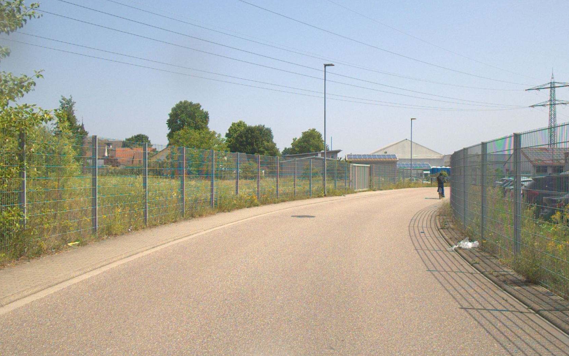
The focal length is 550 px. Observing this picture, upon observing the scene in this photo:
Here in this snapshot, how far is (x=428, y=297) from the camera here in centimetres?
687

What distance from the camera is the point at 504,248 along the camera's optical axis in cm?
826

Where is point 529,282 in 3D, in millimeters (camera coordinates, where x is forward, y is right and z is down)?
(7784, 3480, 1406)

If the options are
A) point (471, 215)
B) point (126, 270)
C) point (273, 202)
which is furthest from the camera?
point (273, 202)

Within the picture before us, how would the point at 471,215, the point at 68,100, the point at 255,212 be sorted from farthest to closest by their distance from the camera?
the point at 68,100
the point at 255,212
the point at 471,215

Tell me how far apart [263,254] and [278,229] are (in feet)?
14.5

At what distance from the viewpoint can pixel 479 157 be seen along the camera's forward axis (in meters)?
11.8

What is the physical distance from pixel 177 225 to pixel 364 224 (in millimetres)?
5516

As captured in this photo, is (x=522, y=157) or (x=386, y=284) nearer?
(x=386, y=284)

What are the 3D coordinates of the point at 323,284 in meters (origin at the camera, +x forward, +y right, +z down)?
(7.47, 0.53, 1.37)

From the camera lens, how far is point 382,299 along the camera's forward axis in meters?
6.68

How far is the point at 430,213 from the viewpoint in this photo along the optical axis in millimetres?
21066

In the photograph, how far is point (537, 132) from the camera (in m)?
7.85

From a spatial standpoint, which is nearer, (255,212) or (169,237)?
(169,237)

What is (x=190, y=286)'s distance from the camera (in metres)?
7.24

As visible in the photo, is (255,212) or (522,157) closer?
(522,157)

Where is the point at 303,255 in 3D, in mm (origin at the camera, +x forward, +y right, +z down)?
(10039, 348, 1350)

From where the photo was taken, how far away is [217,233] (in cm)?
1325

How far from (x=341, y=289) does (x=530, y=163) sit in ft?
11.3

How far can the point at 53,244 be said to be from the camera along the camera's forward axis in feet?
32.3

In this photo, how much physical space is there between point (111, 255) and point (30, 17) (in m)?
4.17

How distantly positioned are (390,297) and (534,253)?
237cm

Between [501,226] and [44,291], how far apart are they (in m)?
7.53
